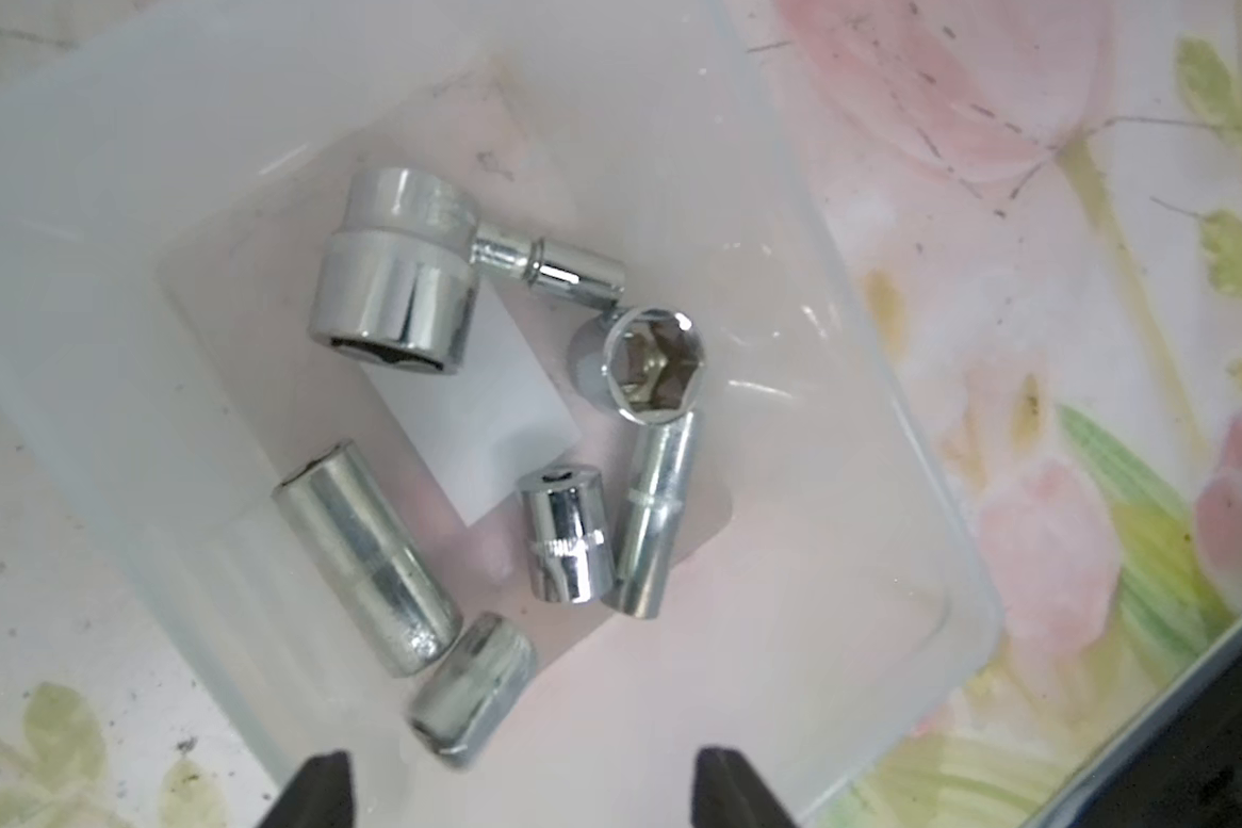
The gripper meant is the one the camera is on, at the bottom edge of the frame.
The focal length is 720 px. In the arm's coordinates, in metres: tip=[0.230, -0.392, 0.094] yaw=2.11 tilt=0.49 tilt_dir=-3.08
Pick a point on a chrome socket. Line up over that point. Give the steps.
Chrome socket: at (483, 678)
Where the gripper would land: (452, 627)
Gap right in the image: about 0.007 m
Gap up in the image: about -0.010 m
Image right, in the arm's axes = (cos(yaw), sin(yaw)) = (cos(2.11), sin(2.11)) = (-0.513, 0.858)
Image up, in the arm's axes = (-sin(yaw), cos(yaw)) = (-0.858, -0.513)
Move = gap right * image right + gap up * image up = 0.007 * (-0.513, 0.858) + (-0.010) * (-0.858, -0.513) = (0.005, 0.011) m
Target = tip + move = (0.230, -0.392) + (0.005, 0.011) = (0.235, -0.381) m
Distance to move = sqrt(0.005^2 + 0.011^2) = 0.012 m
Lined up already (within 0.02 m)? 0.012 < 0.02, so yes
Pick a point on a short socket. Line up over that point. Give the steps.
Short socket: at (560, 496)
Where the gripper would land: (452, 627)
Gap right in the image: about 0.025 m
Gap up in the image: about 0.026 m
Image right, in the arm's axes = (cos(yaw), sin(yaw)) = (cos(2.11), sin(2.11)) = (-0.513, 0.858)
Image up, in the arm's axes = (-sin(yaw), cos(yaw)) = (-0.858, -0.513)
Move = gap right * image right + gap up * image up = 0.025 * (-0.513, 0.858) + 0.026 * (-0.858, -0.513) = (-0.035, 0.008) m
Target = tip + move = (0.230, -0.392) + (-0.035, 0.008) = (0.195, -0.384) m
Distance to move = sqrt((-0.035)^2 + 0.008^2) = 0.036 m
Lined up already (within 0.02 m)? 0.036 >= 0.02, so no
